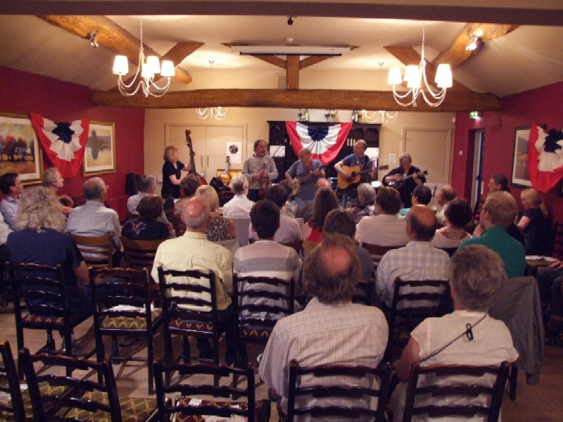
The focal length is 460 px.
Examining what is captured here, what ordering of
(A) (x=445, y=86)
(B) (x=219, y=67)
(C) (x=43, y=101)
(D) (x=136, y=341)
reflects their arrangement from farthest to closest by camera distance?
1. (B) (x=219, y=67)
2. (C) (x=43, y=101)
3. (A) (x=445, y=86)
4. (D) (x=136, y=341)

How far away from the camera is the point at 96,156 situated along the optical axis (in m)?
7.72

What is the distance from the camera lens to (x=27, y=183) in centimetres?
568

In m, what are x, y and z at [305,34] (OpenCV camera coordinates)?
(0.32, -2.37, 6.22)

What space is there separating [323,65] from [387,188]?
593 cm

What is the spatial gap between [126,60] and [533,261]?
4.51 metres

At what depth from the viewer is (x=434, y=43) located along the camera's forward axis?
6.48m

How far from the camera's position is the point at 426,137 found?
385 inches

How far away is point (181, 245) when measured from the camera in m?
2.83

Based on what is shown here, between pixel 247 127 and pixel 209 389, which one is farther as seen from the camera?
pixel 247 127

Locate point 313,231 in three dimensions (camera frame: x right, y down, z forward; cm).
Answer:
(25, 16, 358)

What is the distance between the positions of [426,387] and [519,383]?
1887 millimetres

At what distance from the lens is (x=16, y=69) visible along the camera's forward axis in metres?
5.54

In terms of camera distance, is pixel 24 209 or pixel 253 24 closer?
pixel 24 209

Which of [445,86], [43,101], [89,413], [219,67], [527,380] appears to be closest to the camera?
[89,413]

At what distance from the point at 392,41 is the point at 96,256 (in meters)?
5.05

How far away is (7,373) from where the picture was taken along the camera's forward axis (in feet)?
5.61

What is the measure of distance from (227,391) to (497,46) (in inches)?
214

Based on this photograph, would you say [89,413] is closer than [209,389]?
No

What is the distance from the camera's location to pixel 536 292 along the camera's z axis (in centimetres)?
251

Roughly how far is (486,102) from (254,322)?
19.4 ft

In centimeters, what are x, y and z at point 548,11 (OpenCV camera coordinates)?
(167, -124, 288)

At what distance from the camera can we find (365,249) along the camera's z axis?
10.3ft
